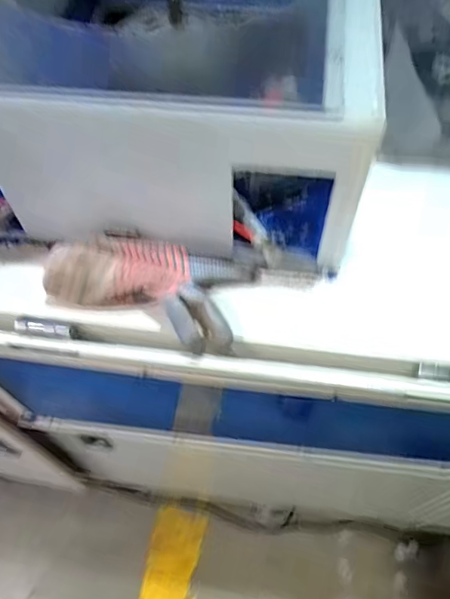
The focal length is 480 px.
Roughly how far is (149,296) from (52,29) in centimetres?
34.0

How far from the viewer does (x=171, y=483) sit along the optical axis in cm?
136.3

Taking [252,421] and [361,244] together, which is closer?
[361,244]

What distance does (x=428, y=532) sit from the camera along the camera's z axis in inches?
47.08

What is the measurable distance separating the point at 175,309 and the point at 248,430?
959 mm

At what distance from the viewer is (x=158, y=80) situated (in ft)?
1.949

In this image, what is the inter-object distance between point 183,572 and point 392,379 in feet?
3.246

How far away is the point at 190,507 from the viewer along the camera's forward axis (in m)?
1.277

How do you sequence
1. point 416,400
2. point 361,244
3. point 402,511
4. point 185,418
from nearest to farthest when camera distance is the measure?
point 416,400 → point 361,244 → point 402,511 → point 185,418

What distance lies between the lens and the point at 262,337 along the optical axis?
1.570ft

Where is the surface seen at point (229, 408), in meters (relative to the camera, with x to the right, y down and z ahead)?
(0.014, 0.305, 1.342)

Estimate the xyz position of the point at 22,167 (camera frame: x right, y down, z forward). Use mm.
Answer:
(-247, -161, 585)

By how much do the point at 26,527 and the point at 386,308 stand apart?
3.813 ft

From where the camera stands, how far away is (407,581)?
1202 mm

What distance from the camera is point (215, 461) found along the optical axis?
1.421 metres

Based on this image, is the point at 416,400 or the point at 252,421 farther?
the point at 252,421

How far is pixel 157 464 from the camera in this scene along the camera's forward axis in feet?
4.410

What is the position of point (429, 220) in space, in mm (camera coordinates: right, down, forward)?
(232, -89, 544)

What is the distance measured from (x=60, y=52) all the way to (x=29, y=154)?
0.124 meters

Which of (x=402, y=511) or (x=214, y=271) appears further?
(x=402, y=511)

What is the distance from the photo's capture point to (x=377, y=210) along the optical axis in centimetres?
54.5

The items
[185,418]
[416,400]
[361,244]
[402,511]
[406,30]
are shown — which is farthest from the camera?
[185,418]

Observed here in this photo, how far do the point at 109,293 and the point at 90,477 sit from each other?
3.034 feet
